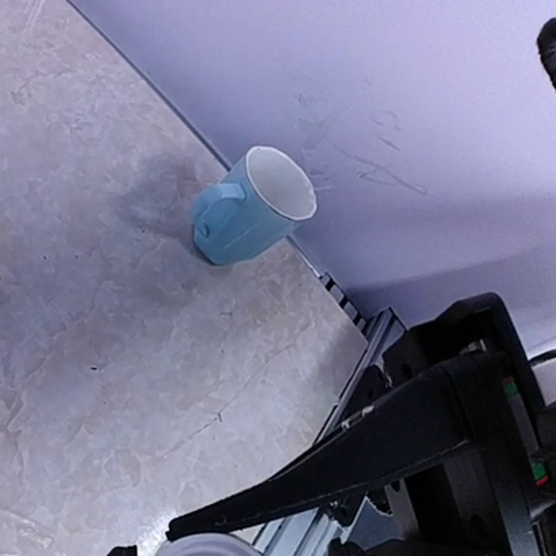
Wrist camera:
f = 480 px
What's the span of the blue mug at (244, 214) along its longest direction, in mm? Around 127 mm
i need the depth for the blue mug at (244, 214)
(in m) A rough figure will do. Around 0.41 m
